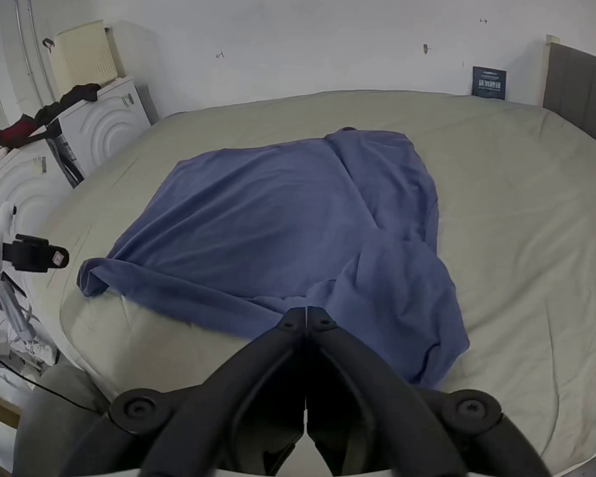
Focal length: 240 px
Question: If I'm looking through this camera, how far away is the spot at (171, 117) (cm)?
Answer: 112.4

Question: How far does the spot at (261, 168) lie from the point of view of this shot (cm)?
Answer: 47.5

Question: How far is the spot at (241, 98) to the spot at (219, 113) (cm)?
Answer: 22.6

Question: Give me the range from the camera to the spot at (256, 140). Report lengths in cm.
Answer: 62.2

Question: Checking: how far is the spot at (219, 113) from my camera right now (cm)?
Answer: 94.8

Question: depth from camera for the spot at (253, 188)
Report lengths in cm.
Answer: 43.7

